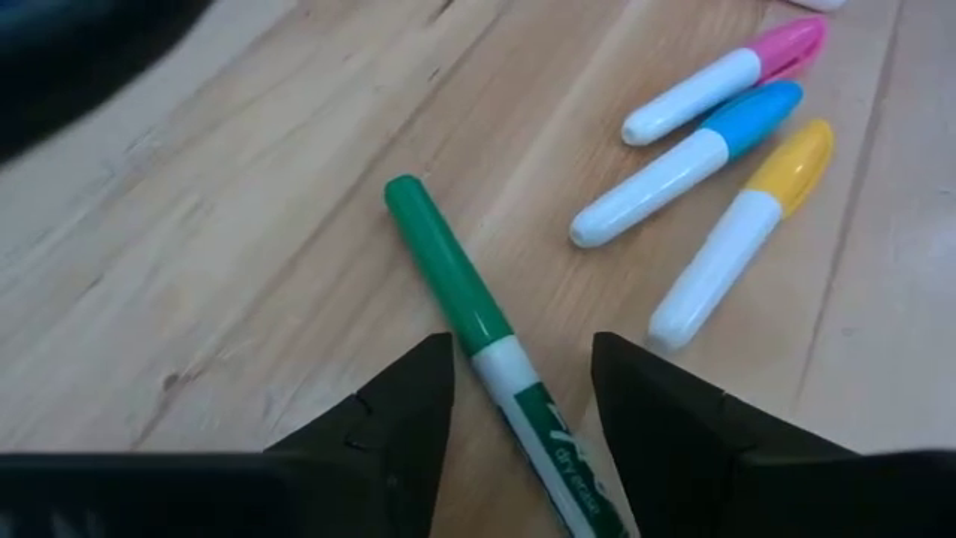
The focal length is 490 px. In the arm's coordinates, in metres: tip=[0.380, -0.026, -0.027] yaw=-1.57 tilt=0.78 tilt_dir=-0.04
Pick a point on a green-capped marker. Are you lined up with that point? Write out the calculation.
Green-capped marker: at (466, 305)
Going straight down, the gripper lands at: (525, 357)
Error right in the image: about -0.014 m
Error up in the image: about 0.005 m
Image right, in the arm's axes = (cos(yaw), sin(yaw)) = (cos(-1.57), sin(-1.57)) = (0.001, -1.000)
Image up, in the arm's axes = (-sin(yaw), cos(yaw)) = (1.000, 0.001)
Move = error right * image right + error up * image up = -0.014 * (0.001, -1.000) + 0.005 * (1.000, 0.001) = (0.005, 0.014) m
New position = tip + move = (0.380, -0.026) + (0.005, 0.014) = (0.385, -0.012) m
Distance to move = sqrt(0.005^2 + 0.014^2) = 0.015 m
Lined up (within 0.02 m)? 0.015 < 0.02, so yes
